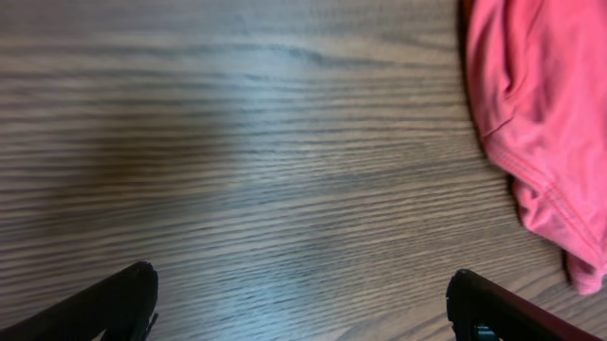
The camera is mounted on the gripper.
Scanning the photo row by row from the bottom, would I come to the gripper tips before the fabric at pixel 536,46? yes
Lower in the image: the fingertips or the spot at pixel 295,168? the fingertips
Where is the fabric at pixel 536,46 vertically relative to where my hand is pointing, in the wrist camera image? 5.9 cm up
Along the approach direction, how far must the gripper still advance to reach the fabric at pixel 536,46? 13.1 cm
